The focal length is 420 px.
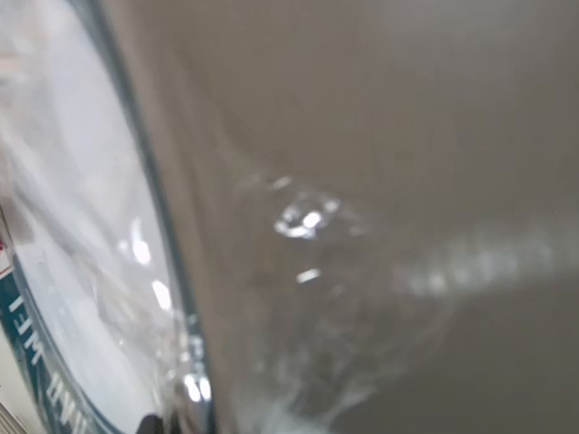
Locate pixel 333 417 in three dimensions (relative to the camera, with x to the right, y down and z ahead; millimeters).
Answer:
(8, 38, 92)

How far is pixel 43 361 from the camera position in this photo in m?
0.158

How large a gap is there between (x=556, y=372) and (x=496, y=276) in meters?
0.013

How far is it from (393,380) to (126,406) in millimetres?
97

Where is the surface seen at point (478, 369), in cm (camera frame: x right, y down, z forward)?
(2.6, 2.0, 7.1)

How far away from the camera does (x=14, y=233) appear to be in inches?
5.78

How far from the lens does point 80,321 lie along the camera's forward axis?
0.137 metres

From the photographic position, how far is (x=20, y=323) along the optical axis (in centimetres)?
15.8

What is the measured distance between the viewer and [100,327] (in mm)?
130

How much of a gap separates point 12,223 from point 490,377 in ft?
0.505

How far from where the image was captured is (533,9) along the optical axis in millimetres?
48

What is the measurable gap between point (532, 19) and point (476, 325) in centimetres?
3.7

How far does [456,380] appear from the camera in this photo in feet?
0.241

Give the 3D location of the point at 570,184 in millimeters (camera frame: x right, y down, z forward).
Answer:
(28, -3, 54)

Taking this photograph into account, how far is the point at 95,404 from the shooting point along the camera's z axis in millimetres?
147

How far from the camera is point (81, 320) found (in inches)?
5.37

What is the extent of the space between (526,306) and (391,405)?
0.101 ft
